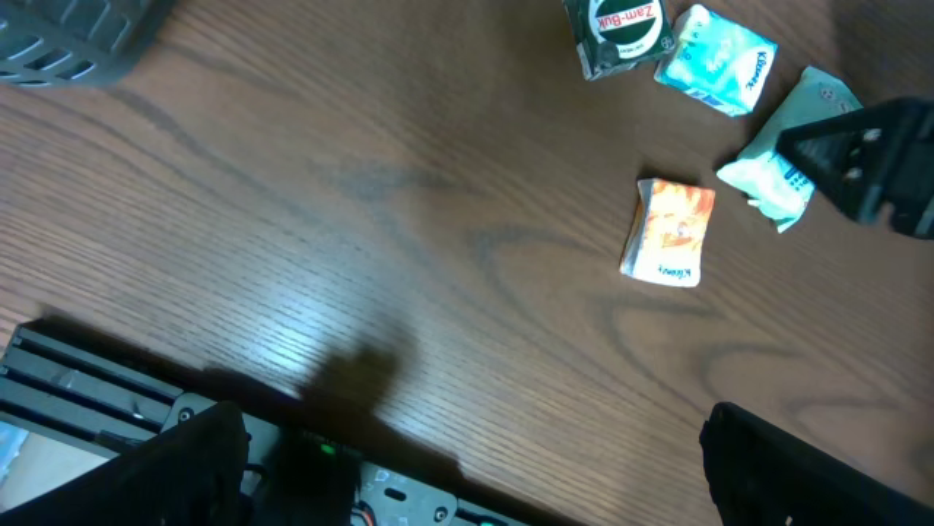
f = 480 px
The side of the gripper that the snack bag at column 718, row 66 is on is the right.
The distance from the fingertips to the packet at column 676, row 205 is 293 mm.
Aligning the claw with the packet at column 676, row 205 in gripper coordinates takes 147 mm to the right and 38 mm down.
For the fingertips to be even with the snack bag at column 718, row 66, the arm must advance 295 mm.
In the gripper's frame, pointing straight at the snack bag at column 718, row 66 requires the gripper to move up.
